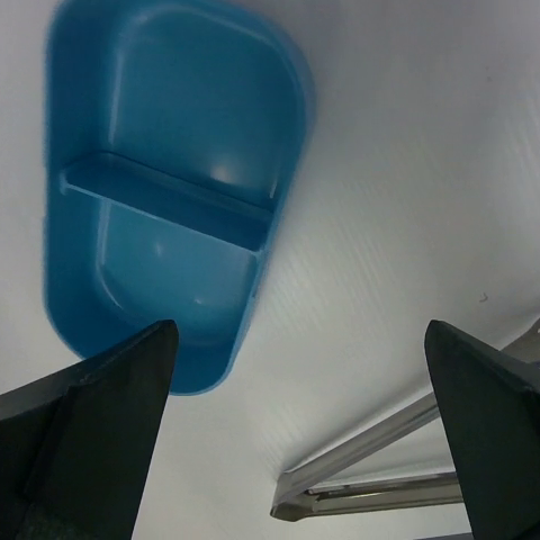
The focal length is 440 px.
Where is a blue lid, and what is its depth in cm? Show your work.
Location: (181, 98)
Edge pixels: (48, 195), (285, 198)
Size in the image = √((285 − 48)² + (198 − 195)²) = 237 px
Actual size ≈ 10.7 cm
Depth = focal length × actual size / size in the image = 440 × 10.7 / 237 = 19.9 cm
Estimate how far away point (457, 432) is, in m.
0.122
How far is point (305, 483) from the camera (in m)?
0.295
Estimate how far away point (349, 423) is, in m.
0.283
